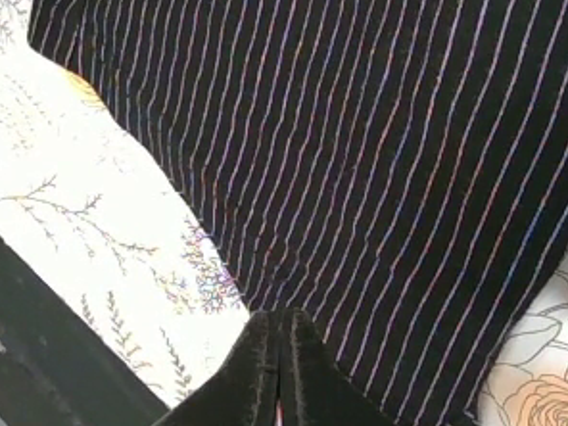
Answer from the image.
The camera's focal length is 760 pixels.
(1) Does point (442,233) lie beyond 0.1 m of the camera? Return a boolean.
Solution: true
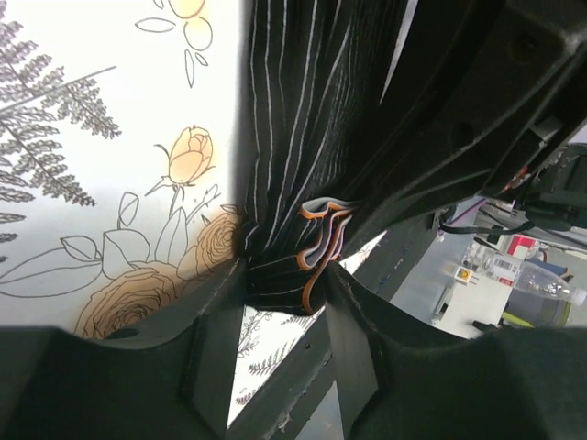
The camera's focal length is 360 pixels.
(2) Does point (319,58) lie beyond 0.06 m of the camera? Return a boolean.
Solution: true
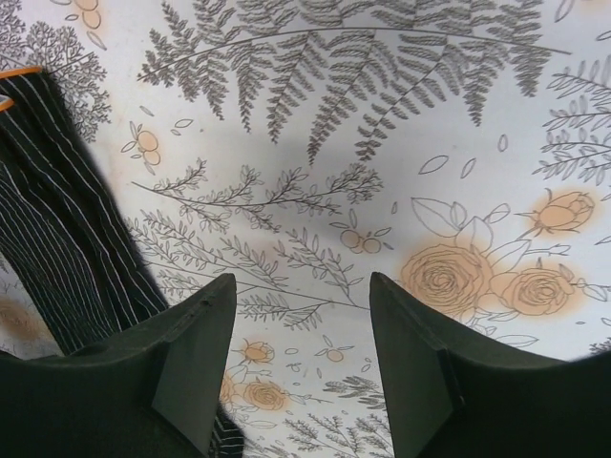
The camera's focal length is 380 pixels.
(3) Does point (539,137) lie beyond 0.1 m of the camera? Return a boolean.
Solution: true
